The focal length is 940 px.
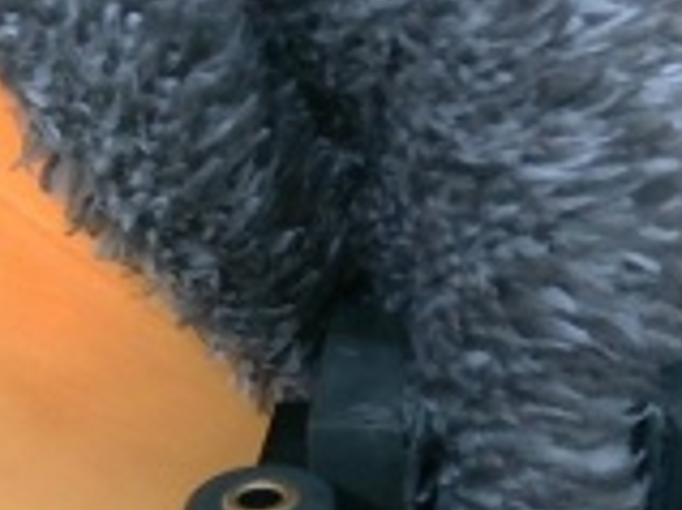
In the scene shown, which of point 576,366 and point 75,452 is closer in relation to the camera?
point 576,366

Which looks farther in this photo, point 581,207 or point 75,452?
point 75,452

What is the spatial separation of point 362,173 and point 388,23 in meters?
0.015

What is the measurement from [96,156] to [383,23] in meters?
0.026

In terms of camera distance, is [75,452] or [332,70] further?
[75,452]

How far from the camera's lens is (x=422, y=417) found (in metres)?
0.078

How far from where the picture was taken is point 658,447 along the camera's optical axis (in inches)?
2.88

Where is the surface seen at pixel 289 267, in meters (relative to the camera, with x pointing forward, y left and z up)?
(0.088, 0.005, -0.001)

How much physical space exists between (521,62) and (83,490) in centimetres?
6.6

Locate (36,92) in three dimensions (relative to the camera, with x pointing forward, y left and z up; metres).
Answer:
(0.079, 0.025, 0.013)

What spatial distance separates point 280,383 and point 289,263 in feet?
0.046

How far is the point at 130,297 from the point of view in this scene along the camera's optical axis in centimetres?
9.6

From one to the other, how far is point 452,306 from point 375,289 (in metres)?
0.013

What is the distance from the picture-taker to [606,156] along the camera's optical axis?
74 millimetres

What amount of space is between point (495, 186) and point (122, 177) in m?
0.031

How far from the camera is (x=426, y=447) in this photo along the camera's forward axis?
0.078 meters

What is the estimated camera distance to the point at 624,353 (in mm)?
75

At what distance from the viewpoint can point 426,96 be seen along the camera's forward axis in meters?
0.076

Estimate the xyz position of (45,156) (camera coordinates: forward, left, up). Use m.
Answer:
(0.082, 0.025, 0.008)

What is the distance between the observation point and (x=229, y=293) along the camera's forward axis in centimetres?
8.8

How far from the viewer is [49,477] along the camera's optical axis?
103 millimetres
